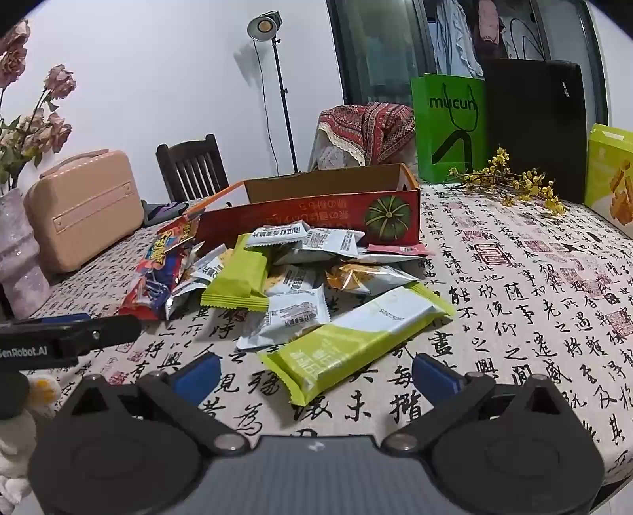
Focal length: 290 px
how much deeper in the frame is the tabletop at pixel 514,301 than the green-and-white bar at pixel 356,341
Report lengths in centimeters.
approx. 3.7 centimeters
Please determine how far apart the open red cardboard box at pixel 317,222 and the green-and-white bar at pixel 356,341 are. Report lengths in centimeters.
approx. 21.0 centimeters
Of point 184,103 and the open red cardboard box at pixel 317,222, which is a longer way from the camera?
point 184,103
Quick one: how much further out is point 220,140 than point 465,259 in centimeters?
approx. 101.9 centimeters
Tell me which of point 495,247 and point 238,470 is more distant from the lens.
point 495,247
